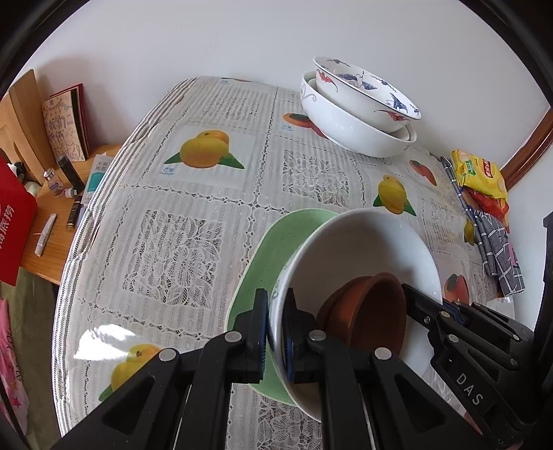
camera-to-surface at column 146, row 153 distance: 199 mm
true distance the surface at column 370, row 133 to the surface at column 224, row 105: 212 mm
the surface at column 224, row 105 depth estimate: 268 mm
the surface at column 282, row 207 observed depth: 205 mm
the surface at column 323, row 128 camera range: 244 mm
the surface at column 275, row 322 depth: 85 mm
